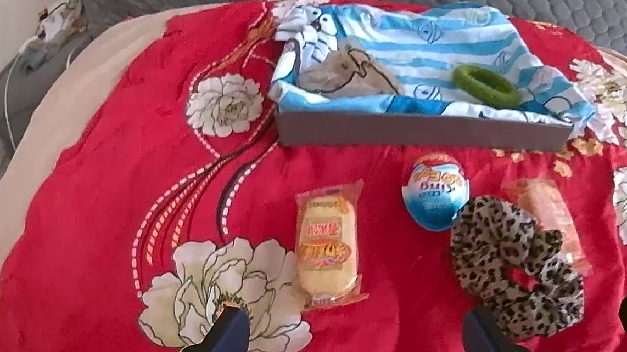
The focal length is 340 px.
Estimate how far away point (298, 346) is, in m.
0.204
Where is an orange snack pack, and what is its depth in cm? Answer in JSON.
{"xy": [551, 214], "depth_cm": 23.8}
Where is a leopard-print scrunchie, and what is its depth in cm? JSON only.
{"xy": [521, 266], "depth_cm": 19.6}
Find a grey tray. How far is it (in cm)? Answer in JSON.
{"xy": [419, 131], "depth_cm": 29.8}
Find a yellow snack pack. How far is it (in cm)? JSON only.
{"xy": [326, 244], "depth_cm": 22.1}
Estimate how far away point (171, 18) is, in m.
0.458
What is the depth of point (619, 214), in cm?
26.8
